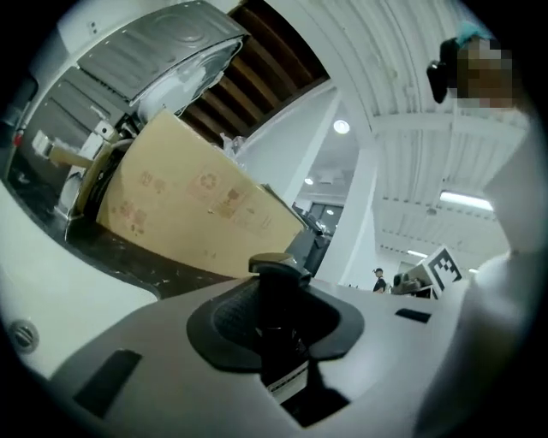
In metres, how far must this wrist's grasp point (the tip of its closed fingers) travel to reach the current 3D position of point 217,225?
0.220

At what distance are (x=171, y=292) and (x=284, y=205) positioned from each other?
33.0cm

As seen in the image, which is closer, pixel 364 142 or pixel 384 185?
pixel 364 142

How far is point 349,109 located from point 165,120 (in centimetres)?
179.9

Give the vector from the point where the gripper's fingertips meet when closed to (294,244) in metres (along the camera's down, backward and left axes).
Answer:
(0.184, -0.877, -0.174)

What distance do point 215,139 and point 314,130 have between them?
161.7 cm

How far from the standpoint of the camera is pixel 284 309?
9.4 centimetres

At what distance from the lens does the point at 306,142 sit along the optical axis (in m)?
0.838

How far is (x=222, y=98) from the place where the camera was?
1.275 m

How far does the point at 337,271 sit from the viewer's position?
105.6 cm

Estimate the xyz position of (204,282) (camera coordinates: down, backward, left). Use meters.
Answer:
(0.148, -0.239, 0.144)

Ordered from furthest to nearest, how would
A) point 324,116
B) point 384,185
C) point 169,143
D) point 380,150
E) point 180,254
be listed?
point 384,185
point 380,150
point 324,116
point 180,254
point 169,143

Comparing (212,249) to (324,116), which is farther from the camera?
(324,116)

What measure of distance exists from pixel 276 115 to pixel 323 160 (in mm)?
1656

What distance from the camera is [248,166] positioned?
4.452 feet

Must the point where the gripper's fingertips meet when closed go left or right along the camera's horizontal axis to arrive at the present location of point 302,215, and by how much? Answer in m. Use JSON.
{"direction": "right", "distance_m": 0.233}

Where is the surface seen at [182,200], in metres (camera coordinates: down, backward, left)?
(-0.027, -0.231, 0.180)

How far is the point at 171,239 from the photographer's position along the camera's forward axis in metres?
0.235

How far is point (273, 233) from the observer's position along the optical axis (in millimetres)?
387

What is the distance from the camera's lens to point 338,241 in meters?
1.193

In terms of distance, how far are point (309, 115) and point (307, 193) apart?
10.380ft

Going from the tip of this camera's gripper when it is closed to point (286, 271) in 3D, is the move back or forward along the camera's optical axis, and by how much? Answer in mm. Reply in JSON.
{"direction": "back", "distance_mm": 25}

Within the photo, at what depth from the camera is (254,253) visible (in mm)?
370

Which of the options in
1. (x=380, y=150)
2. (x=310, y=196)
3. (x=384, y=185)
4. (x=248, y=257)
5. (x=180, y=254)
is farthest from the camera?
(x=310, y=196)

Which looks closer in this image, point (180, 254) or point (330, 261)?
point (180, 254)

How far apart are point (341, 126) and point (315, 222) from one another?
1.752m

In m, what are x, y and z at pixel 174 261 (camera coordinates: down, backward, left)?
(0.107, -0.241, 0.220)
